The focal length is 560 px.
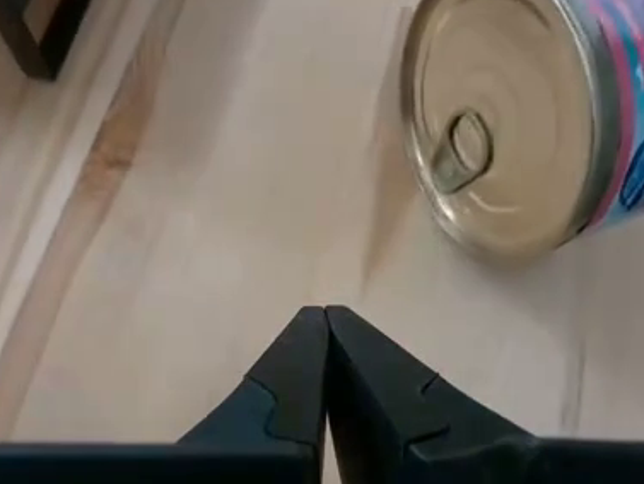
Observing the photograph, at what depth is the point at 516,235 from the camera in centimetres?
16.1

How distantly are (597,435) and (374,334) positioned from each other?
13.3cm

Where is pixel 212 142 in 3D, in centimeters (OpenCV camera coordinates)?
(-3.9, -3.6, 19.6)

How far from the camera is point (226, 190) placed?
19.1cm

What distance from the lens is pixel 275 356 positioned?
0.265 feet

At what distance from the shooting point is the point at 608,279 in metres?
0.204

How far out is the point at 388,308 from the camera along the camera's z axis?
18.8 centimetres

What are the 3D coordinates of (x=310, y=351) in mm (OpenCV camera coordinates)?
(-2, 16, 83)

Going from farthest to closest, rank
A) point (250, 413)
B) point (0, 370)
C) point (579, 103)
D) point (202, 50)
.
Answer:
point (202, 50) → point (0, 370) → point (579, 103) → point (250, 413)

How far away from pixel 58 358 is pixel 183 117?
93 mm

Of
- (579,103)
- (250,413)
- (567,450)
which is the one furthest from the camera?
(579,103)

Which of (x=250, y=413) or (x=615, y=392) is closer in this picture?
(x=250, y=413)

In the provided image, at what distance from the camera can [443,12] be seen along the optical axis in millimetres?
165

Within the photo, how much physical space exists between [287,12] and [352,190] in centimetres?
7.8

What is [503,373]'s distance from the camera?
188mm

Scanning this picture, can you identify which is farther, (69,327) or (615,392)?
(615,392)

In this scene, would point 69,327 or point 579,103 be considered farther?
point 69,327

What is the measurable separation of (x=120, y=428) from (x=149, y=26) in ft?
0.477

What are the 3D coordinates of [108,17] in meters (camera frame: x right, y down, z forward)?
(-0.082, -0.086, 0.204)

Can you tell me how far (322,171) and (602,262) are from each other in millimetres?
105

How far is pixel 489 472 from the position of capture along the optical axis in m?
0.043

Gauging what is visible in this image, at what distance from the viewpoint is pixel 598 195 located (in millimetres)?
138

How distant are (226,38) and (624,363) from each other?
0.184 m
